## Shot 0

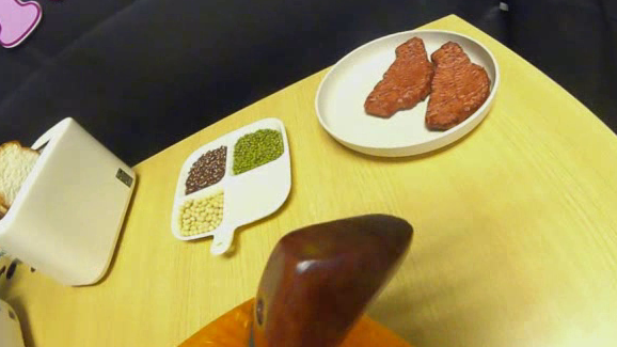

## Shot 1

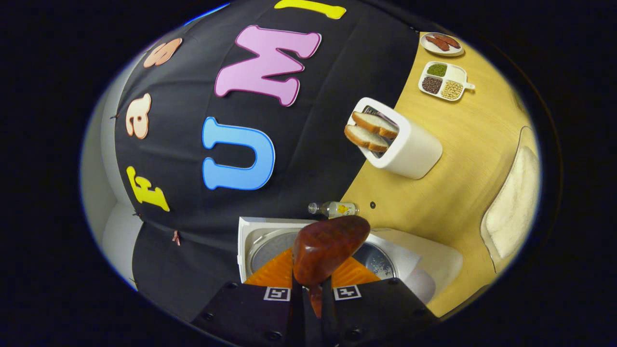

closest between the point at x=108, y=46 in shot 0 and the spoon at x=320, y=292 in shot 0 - the spoon at x=320, y=292 in shot 0
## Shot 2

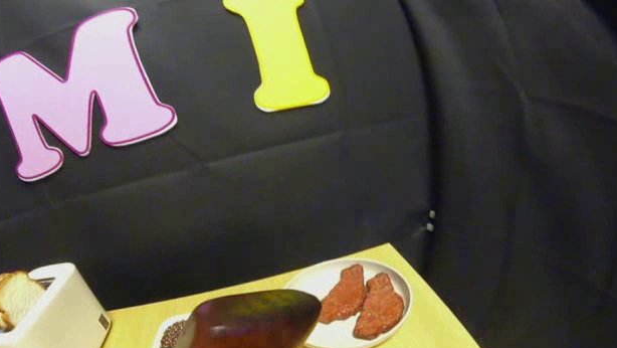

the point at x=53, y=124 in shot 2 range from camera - 46.0 cm
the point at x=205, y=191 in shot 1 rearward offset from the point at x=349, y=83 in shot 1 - 13.7 cm
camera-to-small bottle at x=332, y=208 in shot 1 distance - 50.8 cm
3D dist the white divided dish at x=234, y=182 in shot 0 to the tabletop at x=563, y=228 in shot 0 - 31.2 cm
